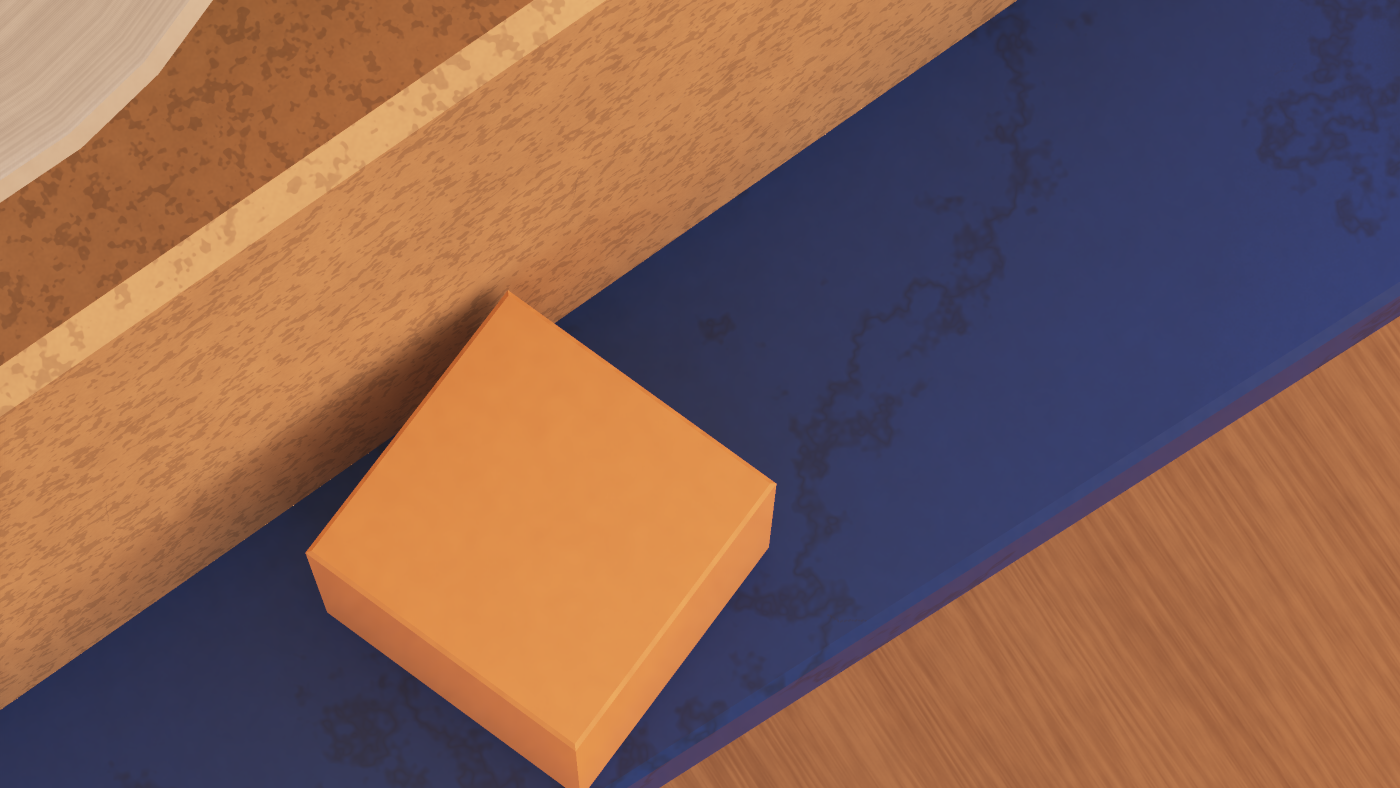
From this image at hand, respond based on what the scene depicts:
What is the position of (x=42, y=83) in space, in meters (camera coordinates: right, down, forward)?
(-0.107, -0.051, 0.777)

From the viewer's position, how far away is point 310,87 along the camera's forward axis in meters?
0.891

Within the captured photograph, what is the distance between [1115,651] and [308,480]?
68.3 cm

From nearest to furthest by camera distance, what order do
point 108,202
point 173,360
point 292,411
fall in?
1. point 173,360
2. point 292,411
3. point 108,202

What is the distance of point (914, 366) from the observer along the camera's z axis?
0.883 meters

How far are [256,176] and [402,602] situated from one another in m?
0.110

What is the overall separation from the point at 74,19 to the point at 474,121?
8.7cm

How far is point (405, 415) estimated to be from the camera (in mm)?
872

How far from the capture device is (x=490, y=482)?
81.8 centimetres

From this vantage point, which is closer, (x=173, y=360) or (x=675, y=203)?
(x=173, y=360)

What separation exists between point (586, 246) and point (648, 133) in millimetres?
46

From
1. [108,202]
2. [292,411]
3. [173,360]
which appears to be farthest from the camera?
[108,202]

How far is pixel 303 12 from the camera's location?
894mm

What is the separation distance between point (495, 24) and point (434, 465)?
111 millimetres

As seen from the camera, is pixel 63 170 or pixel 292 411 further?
pixel 63 170

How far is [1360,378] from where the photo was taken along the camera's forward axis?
5.041 ft

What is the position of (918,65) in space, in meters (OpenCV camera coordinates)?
(0.041, -0.061, 0.894)

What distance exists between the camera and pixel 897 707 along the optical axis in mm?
1511

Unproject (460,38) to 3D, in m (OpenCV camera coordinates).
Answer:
(-0.045, -0.067, 0.893)

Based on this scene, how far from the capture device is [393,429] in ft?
2.871

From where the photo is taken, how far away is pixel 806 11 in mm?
804
